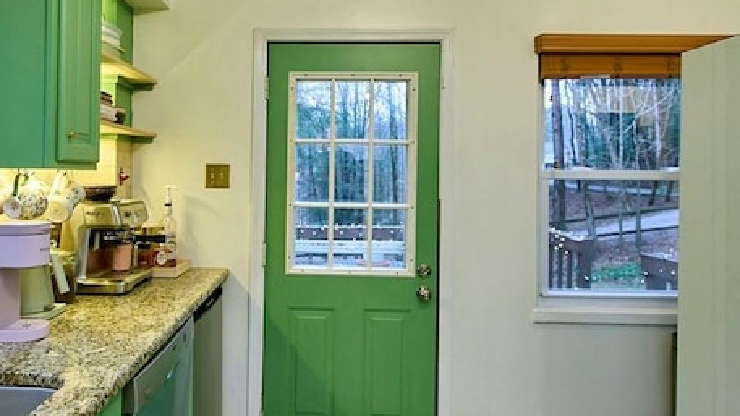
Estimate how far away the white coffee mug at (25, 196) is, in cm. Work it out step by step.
Edge pixels: (25, 171), (25, 220)
Real size ≈ 15.2 cm
Size in pixels = 220 - 171 = 49 px
Focal length ≈ 610 px
Depth = focal length * real size / size in pixels = 610 * 15.2 / 49 = 189.2 cm
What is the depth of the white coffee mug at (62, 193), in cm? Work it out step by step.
Edge pixels: (63, 171), (63, 222)
Real size ≈ 17.6 cm
Size in pixels = 222 - 171 = 51 px
Depth = focal length * real size / size in pixels = 610 * 17.6 / 51 = 210.5 cm
